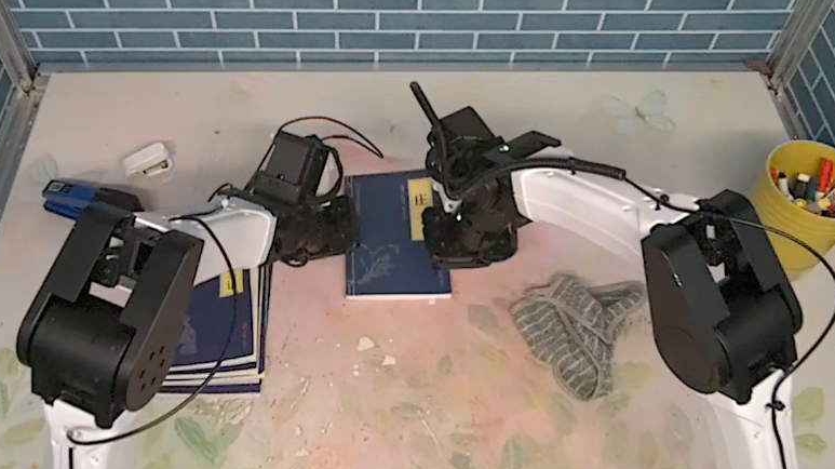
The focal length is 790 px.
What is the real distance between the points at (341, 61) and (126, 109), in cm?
33.8
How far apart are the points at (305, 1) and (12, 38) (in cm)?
44.7
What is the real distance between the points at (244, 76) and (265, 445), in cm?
56.9
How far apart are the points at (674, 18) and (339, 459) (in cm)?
80.5
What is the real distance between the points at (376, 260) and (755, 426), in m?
0.502
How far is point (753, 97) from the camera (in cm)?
122.6
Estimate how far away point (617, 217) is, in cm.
63.3
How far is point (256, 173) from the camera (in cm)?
84.9
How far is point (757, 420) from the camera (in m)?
0.597
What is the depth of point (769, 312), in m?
0.588
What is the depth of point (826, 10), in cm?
116.1
